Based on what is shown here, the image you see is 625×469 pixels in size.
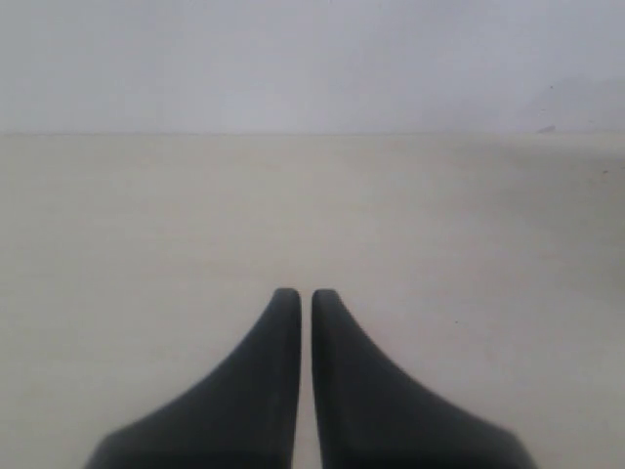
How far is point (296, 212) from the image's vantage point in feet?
1.39

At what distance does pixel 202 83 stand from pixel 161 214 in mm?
177

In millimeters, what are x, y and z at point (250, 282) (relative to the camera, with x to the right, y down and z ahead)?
(-43, 50, 344)

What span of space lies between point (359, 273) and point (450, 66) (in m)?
0.28

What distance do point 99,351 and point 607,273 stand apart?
0.35m

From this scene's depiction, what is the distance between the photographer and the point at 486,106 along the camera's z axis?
1.766ft

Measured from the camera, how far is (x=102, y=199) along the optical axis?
1.469 feet

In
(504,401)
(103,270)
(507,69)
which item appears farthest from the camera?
(507,69)

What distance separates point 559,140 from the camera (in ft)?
1.76

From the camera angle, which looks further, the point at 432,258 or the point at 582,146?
the point at 582,146

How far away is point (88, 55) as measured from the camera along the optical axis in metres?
0.52

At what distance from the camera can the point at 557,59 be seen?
1.647 ft

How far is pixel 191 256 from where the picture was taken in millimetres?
372

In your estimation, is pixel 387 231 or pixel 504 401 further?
pixel 387 231

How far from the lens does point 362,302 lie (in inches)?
12.81

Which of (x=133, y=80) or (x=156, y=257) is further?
(x=133, y=80)

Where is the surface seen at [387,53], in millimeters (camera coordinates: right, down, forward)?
(79, -166, 502)

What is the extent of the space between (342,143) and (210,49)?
172mm

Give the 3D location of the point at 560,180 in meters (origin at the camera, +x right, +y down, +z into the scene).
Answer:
(0.238, -0.031, 0.462)

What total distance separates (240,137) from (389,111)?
0.572ft

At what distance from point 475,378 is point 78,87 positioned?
498mm

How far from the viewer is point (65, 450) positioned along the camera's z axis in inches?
9.50

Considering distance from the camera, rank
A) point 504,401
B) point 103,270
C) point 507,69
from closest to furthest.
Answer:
point 504,401, point 103,270, point 507,69
